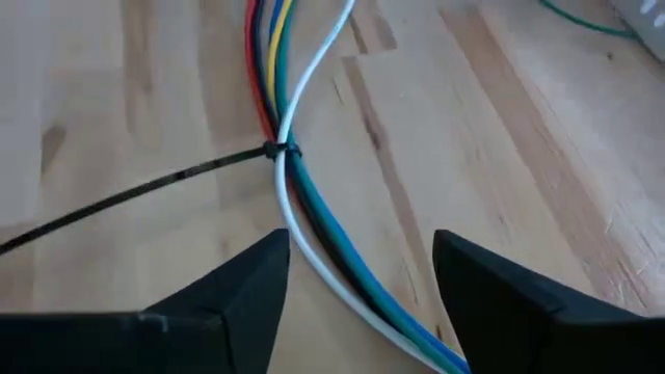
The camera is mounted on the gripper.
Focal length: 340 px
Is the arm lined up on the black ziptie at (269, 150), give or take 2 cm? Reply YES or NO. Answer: NO
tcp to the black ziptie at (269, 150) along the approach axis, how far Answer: 8.6 cm
